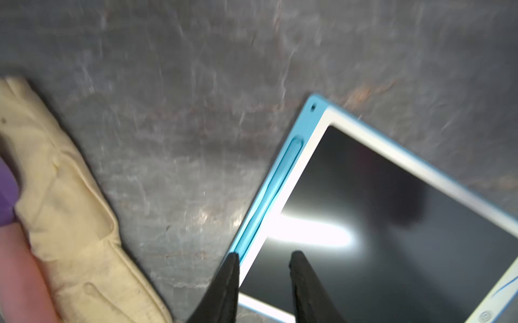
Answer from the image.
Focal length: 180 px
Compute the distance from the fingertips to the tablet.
around 16.2 centimeters
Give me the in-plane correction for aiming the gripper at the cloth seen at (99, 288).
left: 14.1 centimeters and down: 8.0 centimeters
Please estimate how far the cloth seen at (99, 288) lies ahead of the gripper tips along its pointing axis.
around 3.2 centimeters
